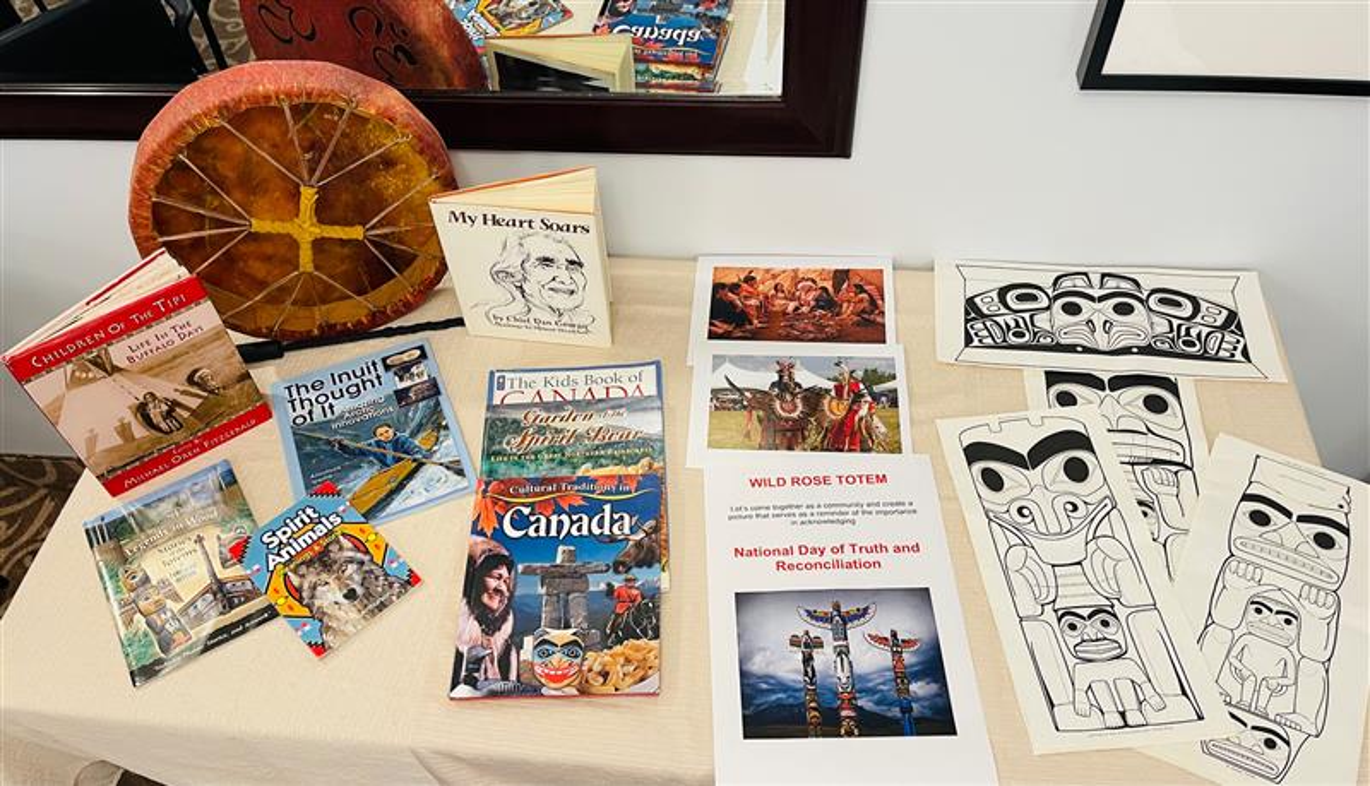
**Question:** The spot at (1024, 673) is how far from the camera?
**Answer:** approximately 112 centimeters

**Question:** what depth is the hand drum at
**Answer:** approximately 131 centimeters

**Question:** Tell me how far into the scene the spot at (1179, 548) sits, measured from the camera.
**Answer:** approximately 120 centimeters

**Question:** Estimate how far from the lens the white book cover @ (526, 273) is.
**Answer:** approximately 132 centimeters

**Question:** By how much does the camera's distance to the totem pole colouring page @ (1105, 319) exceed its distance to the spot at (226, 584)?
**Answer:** approximately 20 centimeters

